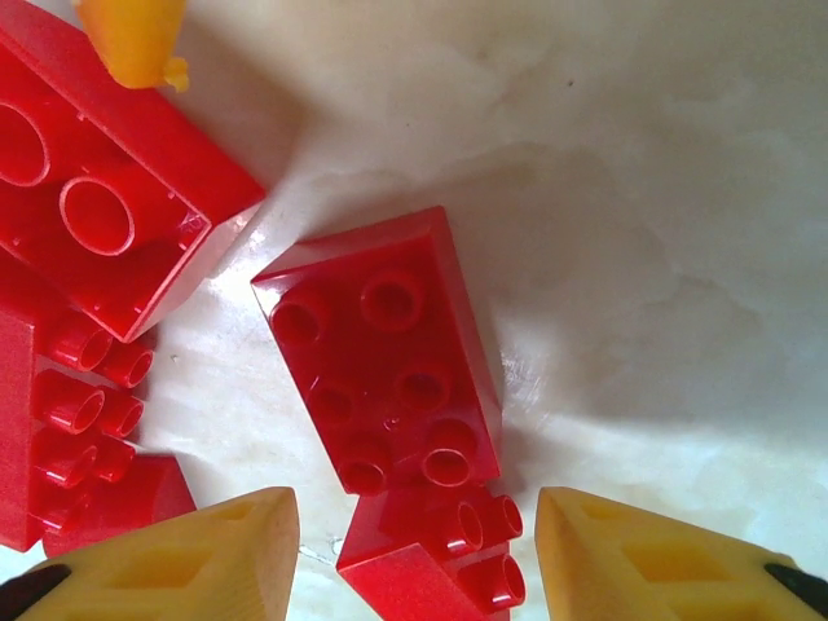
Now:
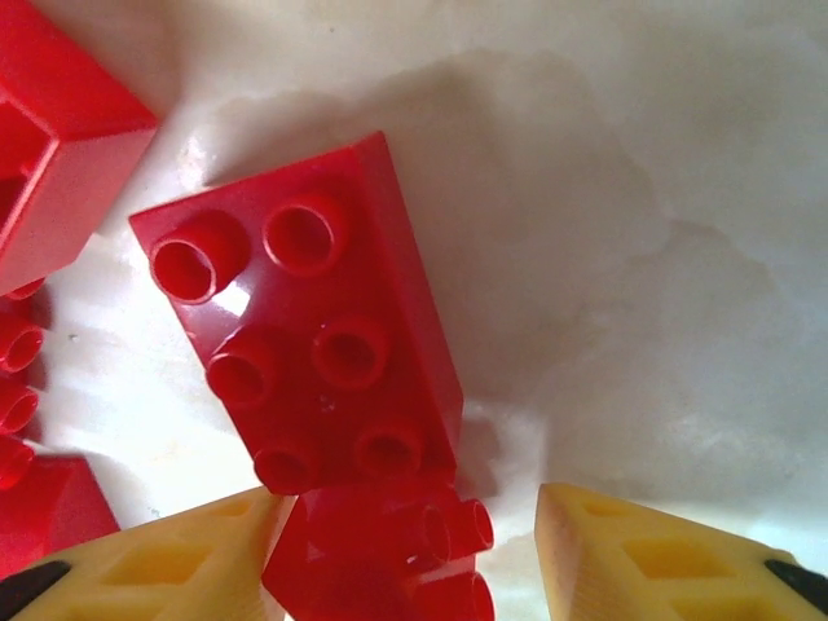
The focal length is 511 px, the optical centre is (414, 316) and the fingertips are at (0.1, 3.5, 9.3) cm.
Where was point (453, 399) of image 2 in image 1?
[494, 415]
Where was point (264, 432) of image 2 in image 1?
[349, 447]
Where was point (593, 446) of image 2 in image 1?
[611, 455]
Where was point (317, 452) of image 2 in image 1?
[387, 460]
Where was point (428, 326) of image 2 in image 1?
[478, 358]
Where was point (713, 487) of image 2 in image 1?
[714, 491]
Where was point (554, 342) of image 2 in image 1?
[580, 369]
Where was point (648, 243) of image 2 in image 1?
[660, 293]
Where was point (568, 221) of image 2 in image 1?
[593, 275]
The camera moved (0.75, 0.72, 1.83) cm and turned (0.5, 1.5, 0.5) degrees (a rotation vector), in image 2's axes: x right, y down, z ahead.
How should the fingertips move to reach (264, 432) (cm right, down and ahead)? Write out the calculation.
In image 1: (349, 447)
Lens distortion: small
Corrected for the turn = (349, 447) rotated by (-0.5, -1.5, -0.5) degrees = (336, 453)
Disparity in x = 336 - 264 = 72 px
Pixels from centre = 336 - 414 = -78 px
Depth = (focal length * move right - pixels from centre * move ahead) / disparity = (511 * 0.75 - (-78) * 1.83) / 72 = (383.25 - (-142.74)) / 72 = 525.99 / 72 = 7.3 cm
Right of the camera = (x - centre x) * depth / focal length = (264 - 414) * 7.3 / 511 = -2.1 cm
Down from the camera = (y - centre y) * depth / focal length = (432 - 316) * 7.3 / 511 = 1.7 cm
From the fingertips = (right, down, depth) - fingertips = (-2.1, 1.7, 7.3) - (0.1, 3.5, 9.3) = (-2.2, -1.8, -2.0) cm
Between the fingers? no
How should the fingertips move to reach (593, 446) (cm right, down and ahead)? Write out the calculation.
In image 1: (611, 455)
Lens distortion: small, but the parallax is too slight for a reliable depth
Depth by eye: about 9.2 cm
Right of the camera = (x - centre x) * depth / focal length = (593 - 414) * 9.2 / 511 = 3.2 cm
Down from the camera = (y - centre y) * depth / focal length = (446 - 316) * 9.2 / 511 = 2.3 cm
From the fingertips = (right, down, depth) - fingertips = (3.2, 2.3, 9.2) - (0.1, 3.5, 9.3) = (3.1, -1.2, -0.1) cm
Between the fingers? maybe
